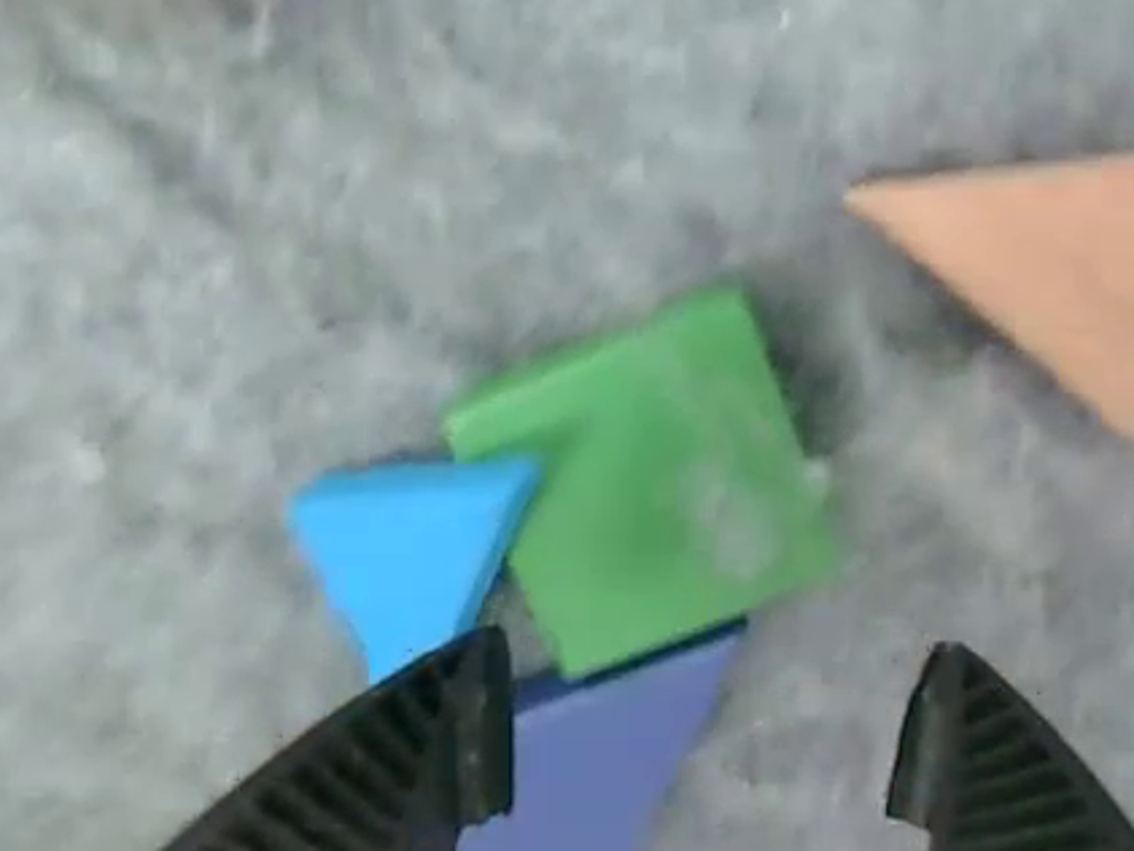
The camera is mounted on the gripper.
For the light blue triangle @ (410, 545), the width is 20 mm.
The light blue triangle @ (410, 545) appears at a camera distance of 137 mm.
The tan triangle @ (1070, 278) lies at a distance from the green square @ (666, 478) of about 47 mm.
